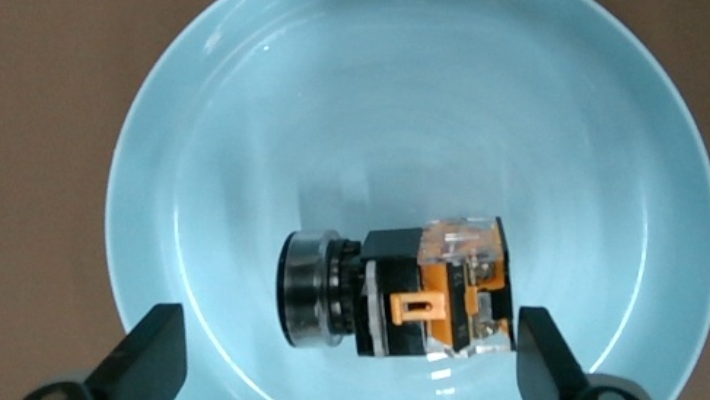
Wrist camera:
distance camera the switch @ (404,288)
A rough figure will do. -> I'd say 6 inches.
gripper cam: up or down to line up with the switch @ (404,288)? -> Camera frame says up.
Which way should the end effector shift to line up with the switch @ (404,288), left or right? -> Easy: right.
